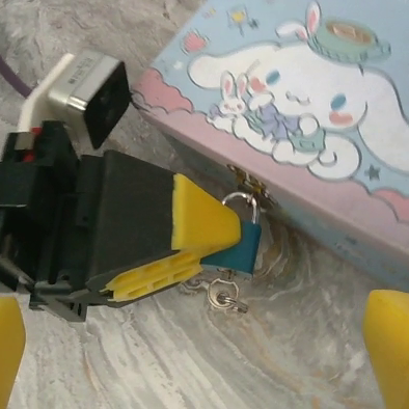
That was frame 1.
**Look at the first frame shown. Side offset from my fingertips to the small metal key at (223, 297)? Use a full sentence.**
Lining my fingers up with the small metal key at (223, 297) takes a sideways move of 1.9 centimetres to the right.

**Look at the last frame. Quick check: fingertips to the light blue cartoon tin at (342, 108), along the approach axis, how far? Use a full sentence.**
In the gripper's forward direction, the gap from the tips to the light blue cartoon tin at (342, 108) measures 9.7 centimetres.

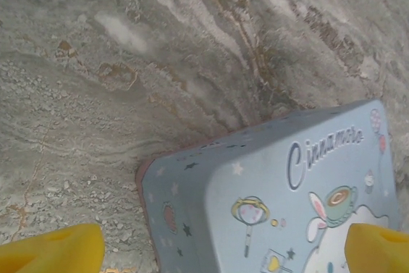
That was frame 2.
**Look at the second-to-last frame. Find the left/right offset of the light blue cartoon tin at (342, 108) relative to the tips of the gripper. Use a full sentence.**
Centering the tool tip on the light blue cartoon tin at (342, 108) calls for a sideways translation of 6.6 centimetres to the right.

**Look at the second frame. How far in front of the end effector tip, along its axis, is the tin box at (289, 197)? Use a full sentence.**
The approach depth from the fingertips to the tin box at (289, 197) is about 4.4 centimetres.

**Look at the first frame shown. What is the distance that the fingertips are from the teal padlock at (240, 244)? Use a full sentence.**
The separation between the fingertips and the teal padlock at (240, 244) measures 9.5 centimetres.

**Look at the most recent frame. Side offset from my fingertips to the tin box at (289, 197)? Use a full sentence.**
With respect to the gripper tips, the lateral displacement of the tin box at (289, 197) is 3.2 centimetres to the right.

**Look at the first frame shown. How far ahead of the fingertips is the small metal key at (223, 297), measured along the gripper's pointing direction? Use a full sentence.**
The axial distance from the jaws to the small metal key at (223, 297) is 10.5 centimetres.

